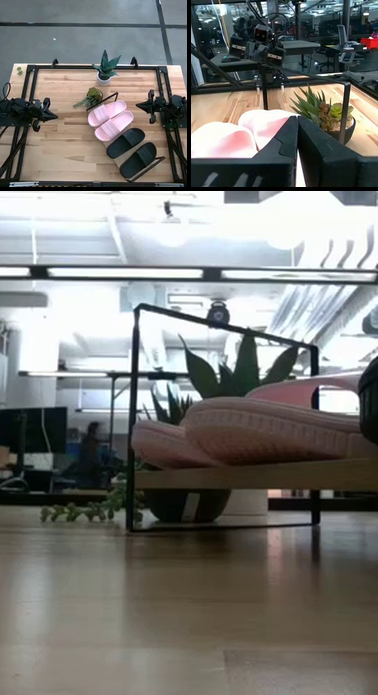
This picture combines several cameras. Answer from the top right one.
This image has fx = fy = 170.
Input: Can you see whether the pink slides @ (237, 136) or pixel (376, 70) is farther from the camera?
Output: Pixel (376, 70), I'd say.
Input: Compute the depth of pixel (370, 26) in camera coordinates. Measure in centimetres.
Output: The depth is 352.1 centimetres.
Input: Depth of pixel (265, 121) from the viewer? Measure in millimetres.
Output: It's roughly 276 millimetres from the lens.
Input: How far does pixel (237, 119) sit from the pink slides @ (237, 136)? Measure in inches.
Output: ~10.9 inches
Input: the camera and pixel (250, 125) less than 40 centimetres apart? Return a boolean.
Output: true
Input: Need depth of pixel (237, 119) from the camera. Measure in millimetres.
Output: Estimated at 520 millimetres.
